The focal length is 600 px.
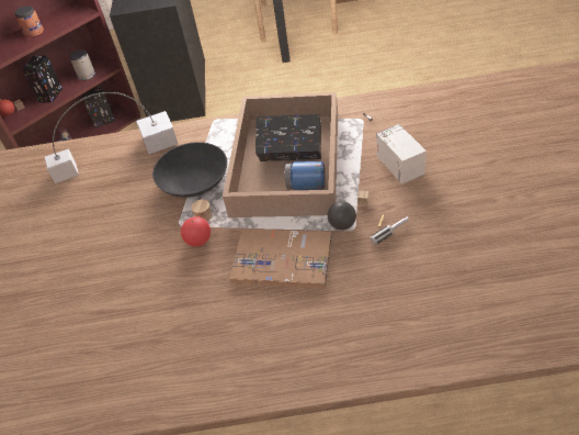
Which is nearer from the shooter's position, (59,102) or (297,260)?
(297,260)

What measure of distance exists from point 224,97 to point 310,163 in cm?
152.0

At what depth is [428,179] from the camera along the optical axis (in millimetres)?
1471

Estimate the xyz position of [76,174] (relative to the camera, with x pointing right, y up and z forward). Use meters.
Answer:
(-0.574, 0.117, 1.621)

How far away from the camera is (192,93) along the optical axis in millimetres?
2675

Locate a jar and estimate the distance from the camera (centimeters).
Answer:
(305, 176), 143.8 centimeters

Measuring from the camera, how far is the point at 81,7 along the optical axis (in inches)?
96.85

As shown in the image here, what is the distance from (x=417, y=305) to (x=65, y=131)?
1.993 metres

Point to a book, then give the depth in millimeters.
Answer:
[282, 258], 1338 millimeters

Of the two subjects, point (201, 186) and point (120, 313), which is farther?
point (201, 186)

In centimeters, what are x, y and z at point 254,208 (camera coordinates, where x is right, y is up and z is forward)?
(-8.2, 2.2, 142.9)

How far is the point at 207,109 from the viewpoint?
281.2 cm

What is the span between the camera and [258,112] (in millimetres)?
1679

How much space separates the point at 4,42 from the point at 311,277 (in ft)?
5.758

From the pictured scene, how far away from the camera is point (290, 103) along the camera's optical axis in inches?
64.87

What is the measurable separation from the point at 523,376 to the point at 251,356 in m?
0.519

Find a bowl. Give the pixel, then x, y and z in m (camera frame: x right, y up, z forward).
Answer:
(190, 169), at (-0.262, 0.126, 1.586)

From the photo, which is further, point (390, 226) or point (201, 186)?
point (201, 186)

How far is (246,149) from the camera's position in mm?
1616

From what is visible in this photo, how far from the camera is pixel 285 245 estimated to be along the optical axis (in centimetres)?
136.2

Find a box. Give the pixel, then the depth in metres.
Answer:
(400,154), 1.428 metres
